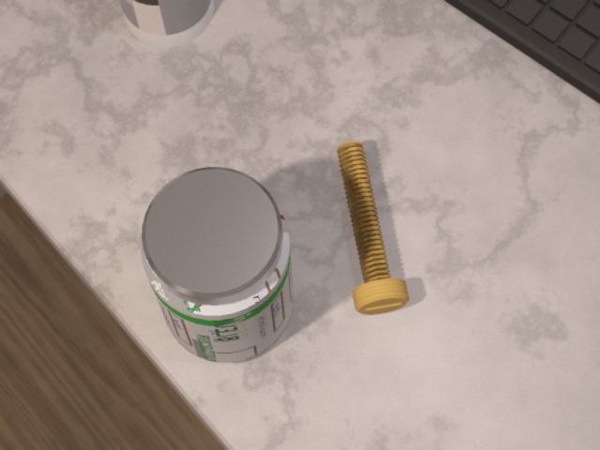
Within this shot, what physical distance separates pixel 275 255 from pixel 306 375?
118 mm

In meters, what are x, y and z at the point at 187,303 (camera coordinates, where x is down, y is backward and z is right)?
(0.038, -0.581, -0.054)

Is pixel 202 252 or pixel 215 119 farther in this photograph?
pixel 215 119

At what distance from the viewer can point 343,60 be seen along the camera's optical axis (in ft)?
2.422

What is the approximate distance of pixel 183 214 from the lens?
1.900ft

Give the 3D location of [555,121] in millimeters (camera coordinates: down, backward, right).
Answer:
(-62, -721, 152)

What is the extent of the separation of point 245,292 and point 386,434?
0.138 metres

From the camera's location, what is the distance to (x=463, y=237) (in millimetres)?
695

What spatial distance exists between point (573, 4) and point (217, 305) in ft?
1.011

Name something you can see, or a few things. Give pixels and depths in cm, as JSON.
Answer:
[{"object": "bolt", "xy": [368, 237], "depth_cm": 67.2}]

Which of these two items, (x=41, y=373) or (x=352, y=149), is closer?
(x=352, y=149)

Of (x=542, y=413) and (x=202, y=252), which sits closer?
(x=202, y=252)

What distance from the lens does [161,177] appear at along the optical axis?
2.336 ft

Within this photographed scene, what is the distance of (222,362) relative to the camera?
0.663 metres

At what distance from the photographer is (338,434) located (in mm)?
655

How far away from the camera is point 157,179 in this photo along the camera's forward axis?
2.334 ft

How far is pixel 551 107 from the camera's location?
724 millimetres

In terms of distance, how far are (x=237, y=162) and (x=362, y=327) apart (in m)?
0.124
